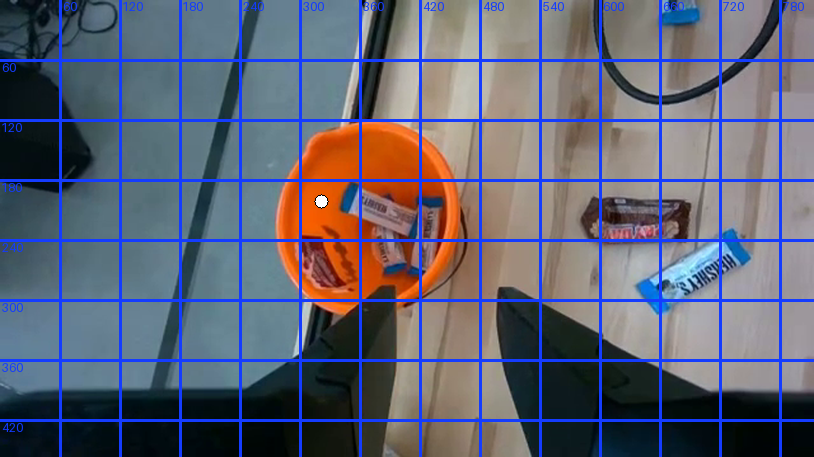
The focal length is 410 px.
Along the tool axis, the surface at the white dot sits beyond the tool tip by 30.0 centimetres.
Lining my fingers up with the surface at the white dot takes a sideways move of 10.0 centimetres left.
